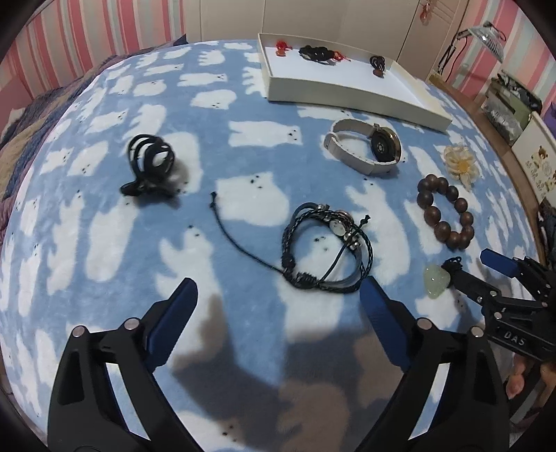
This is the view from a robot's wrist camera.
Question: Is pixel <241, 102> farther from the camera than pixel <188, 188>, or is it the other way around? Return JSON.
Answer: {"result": "pixel <241, 102>"}

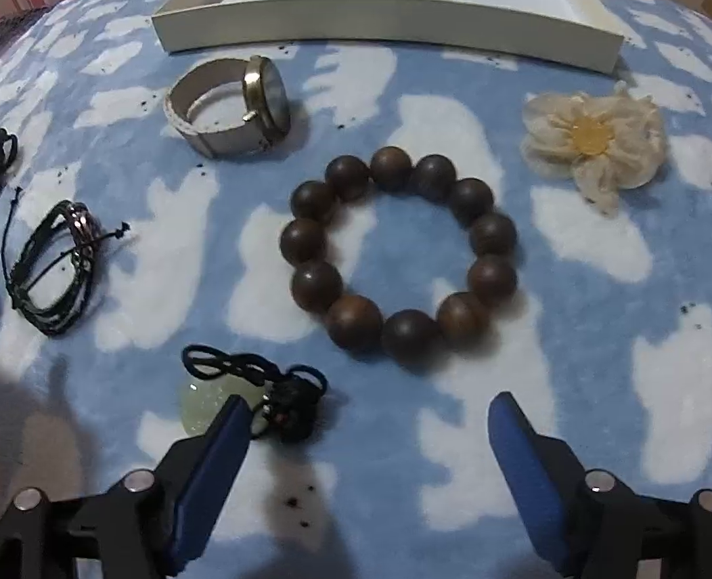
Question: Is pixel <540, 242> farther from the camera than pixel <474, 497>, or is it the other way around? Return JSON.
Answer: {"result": "pixel <540, 242>"}

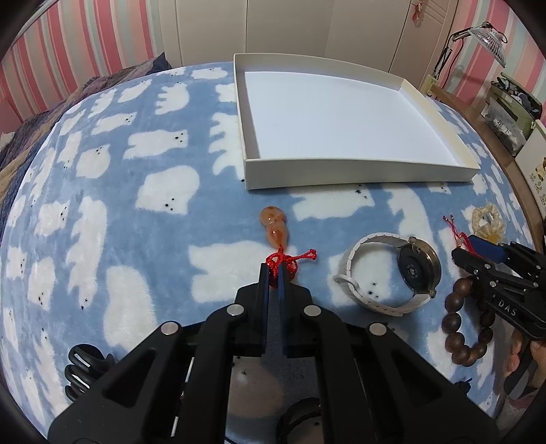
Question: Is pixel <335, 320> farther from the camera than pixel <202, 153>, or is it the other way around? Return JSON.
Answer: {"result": "pixel <202, 153>"}

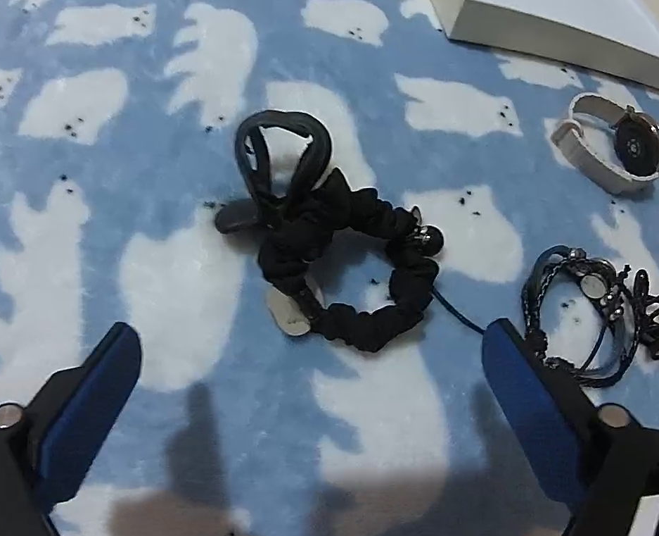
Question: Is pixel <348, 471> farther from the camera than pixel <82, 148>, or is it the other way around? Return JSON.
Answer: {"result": "pixel <82, 148>"}

